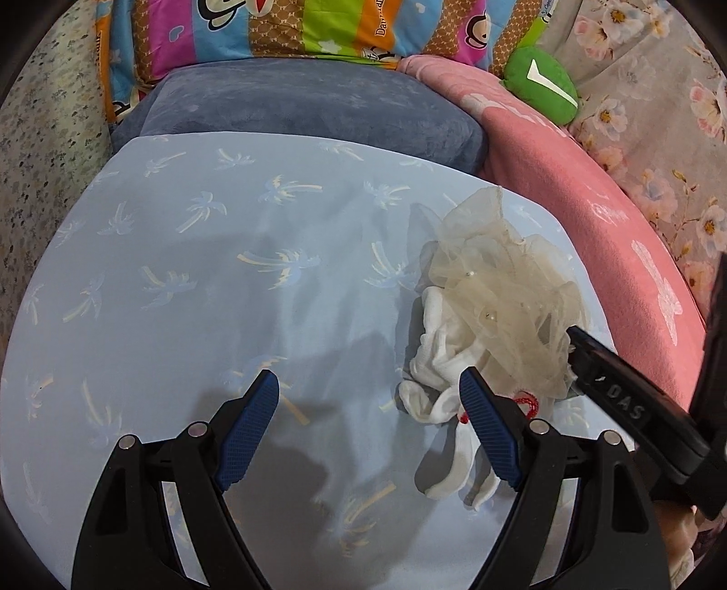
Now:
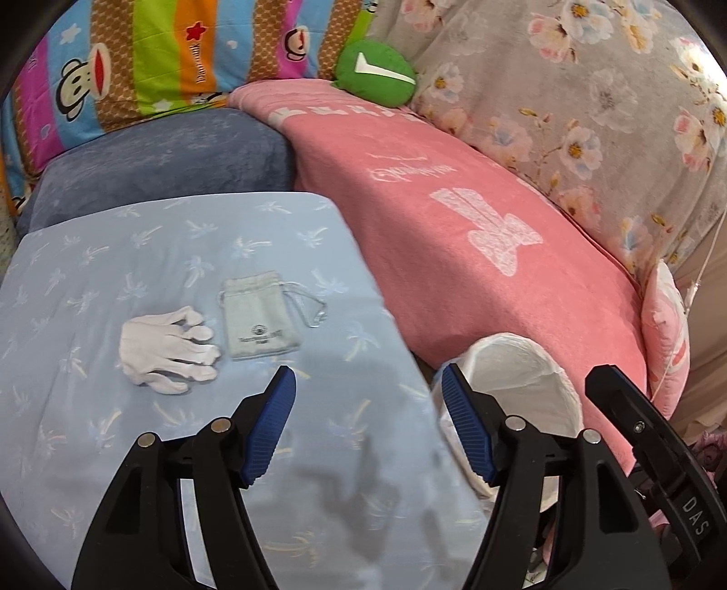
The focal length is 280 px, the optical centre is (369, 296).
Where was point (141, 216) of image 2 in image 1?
[365, 161]
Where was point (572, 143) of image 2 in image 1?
[709, 219]
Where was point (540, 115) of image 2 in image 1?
[689, 182]
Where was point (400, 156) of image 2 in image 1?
[597, 192]
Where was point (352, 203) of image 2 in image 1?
[565, 228]
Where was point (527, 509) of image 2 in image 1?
on the gripper
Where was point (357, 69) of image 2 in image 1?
[529, 75]
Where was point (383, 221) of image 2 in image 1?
[595, 259]
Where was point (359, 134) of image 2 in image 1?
[558, 152]
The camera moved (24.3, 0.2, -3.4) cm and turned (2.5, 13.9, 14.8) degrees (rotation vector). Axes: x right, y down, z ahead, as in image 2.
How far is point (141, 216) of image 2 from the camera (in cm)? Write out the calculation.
Match in image 1: (365, 161)
Lens distortion: too large to triangulate
Depth ~ 30.9 cm
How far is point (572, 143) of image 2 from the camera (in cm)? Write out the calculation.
Match in image 1: (709, 219)
Lens distortion: too large to triangulate
Depth ~ 62.6 cm
